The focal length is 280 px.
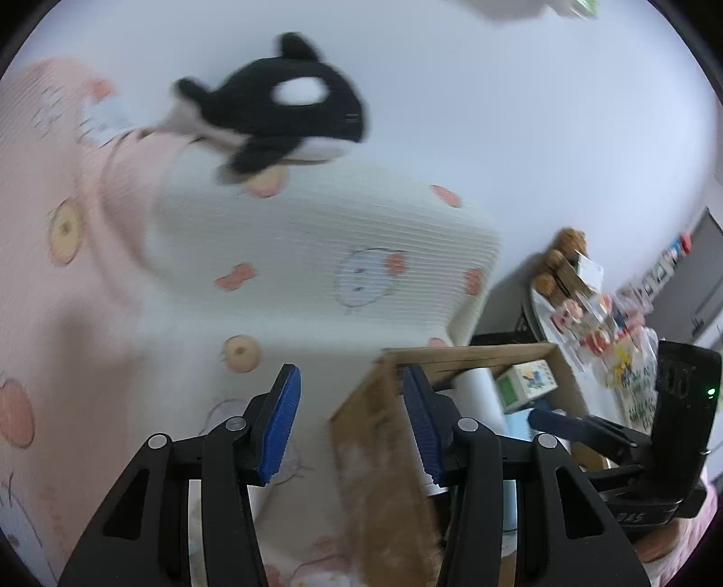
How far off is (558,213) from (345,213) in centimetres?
63.3

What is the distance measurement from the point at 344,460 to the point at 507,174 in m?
0.567

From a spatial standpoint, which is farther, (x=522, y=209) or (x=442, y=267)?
(x=522, y=209)

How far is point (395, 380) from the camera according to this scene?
20.2 cm

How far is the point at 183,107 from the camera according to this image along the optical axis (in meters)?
0.236

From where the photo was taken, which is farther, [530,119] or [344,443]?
[530,119]

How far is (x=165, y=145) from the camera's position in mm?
213

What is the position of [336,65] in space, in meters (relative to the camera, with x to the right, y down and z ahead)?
(-0.024, -0.299, 0.258)

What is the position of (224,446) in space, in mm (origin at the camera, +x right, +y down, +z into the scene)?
(-37, 41, 63)

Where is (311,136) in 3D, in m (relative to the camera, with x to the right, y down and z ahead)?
(-0.042, -0.156, 0.227)

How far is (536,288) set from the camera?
67.7 cm

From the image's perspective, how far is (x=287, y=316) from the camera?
1.340 ft

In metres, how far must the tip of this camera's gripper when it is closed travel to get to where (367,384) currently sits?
0.110

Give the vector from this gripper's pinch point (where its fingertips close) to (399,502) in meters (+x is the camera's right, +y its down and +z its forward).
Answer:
(0.032, 0.114, 0.033)

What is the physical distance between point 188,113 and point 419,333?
490mm

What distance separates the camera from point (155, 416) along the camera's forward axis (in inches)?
10.04

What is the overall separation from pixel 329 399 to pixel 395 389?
0.637ft

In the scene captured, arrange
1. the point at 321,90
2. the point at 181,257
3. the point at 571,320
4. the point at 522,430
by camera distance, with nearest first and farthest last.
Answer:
the point at 321,90 → the point at 522,430 → the point at 181,257 → the point at 571,320

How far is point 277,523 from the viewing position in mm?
233

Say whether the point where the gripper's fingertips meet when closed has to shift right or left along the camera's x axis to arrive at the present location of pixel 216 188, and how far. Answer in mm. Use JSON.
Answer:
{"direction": "left", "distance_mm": 141}

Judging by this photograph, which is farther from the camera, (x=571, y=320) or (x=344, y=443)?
(x=571, y=320)

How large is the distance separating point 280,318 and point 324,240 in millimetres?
146

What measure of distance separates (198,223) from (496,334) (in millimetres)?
1097

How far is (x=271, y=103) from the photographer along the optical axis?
0.656ft

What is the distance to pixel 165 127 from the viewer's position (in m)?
0.245

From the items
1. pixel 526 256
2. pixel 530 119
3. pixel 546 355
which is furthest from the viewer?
pixel 526 256

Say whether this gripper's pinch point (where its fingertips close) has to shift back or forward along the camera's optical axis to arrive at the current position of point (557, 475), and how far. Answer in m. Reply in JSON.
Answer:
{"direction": "back", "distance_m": 0.081}
